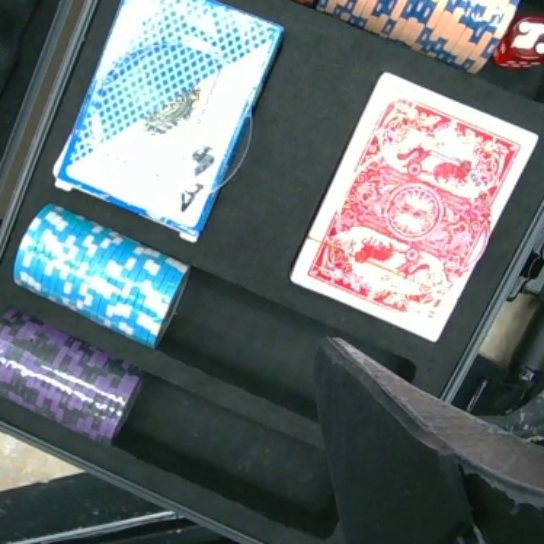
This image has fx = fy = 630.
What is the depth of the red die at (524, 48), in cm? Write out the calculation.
Physical size ≈ 1.9 cm
Opposite edges: (524, 18), (524, 67)
Size in pixels = 67 − 18 = 49 px
Distance = focal length × physical size / size in pixels = 630 × 1.9 / 49 = 24.4 cm
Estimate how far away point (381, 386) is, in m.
0.107
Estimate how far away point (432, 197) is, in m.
0.245
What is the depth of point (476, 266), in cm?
25.3
